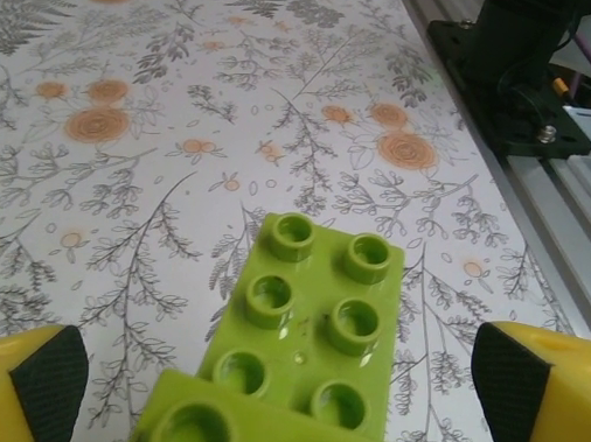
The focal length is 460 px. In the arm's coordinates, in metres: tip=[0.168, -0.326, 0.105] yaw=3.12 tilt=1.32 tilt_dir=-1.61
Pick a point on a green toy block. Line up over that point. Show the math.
Green toy block: pixel (303, 342)
Going straight down, the gripper lands at: (276, 361)
Gap right in the image ≈ 0.007 m
Gap up in the image ≈ 0.007 m
Image right, in the arm's axes = (cos(yaw), sin(yaw)) = (cos(3.12), sin(3.12)) = (-1.000, 0.022)
Image up, in the arm's axes = (-sin(yaw), cos(yaw)) = (-0.022, -1.000)
Move = gap right × image right + gap up × image up = 0.007 × (-1.000, 0.022) + 0.007 × (-0.022, -1.000) = (-0.007, -0.007) m
Target = tip + move = (0.168, -0.326) + (-0.007, -0.007) = (0.161, -0.333) m
Length of the move = √((-0.007)² + (-0.007)²) = 0.010 m
Lined up already (within 0.02 m)? 0.010 < 0.02, so yes
